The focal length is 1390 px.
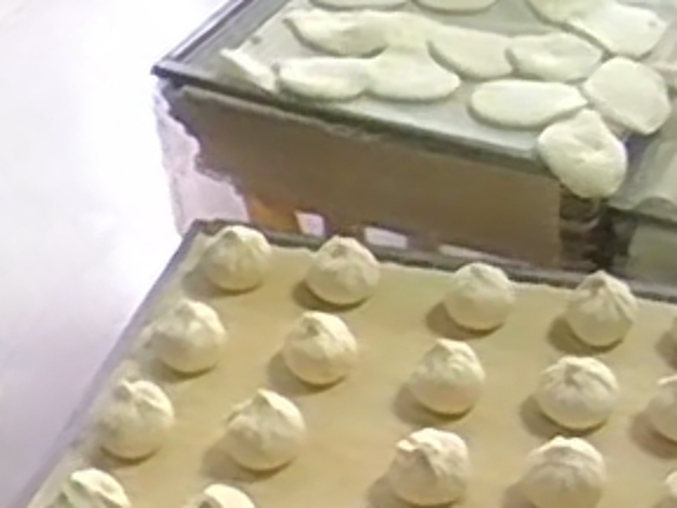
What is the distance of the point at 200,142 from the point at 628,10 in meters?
0.454

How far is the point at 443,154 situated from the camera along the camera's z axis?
47.16 inches

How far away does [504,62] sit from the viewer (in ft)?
4.234

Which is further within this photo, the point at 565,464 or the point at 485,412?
the point at 485,412

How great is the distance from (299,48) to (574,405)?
1.581 ft

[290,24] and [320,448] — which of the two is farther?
[290,24]

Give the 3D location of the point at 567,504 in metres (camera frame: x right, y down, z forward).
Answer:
(0.156, 0.171, 0.931)

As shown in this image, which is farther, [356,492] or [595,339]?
[595,339]

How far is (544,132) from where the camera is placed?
118.3 cm

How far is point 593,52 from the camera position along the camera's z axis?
1.319 meters

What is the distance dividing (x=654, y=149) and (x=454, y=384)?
365 millimetres

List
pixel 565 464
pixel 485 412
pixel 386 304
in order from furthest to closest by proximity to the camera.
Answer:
pixel 386 304 > pixel 485 412 > pixel 565 464

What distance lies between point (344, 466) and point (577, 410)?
0.174m

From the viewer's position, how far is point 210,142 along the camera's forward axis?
132.4cm

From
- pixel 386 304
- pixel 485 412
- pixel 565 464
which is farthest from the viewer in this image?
pixel 386 304

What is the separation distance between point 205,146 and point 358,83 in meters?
0.179

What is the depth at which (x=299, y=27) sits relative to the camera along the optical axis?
1354 mm

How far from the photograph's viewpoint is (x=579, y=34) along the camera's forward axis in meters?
1.335

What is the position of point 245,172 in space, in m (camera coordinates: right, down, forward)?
(-0.089, -0.078, 1.355)

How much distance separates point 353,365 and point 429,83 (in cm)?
30.9

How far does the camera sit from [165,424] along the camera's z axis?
3.246ft

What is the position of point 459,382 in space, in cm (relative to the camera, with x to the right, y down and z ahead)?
(8.9, 9.4, 101.0)

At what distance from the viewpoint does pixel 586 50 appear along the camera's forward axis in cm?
131.5
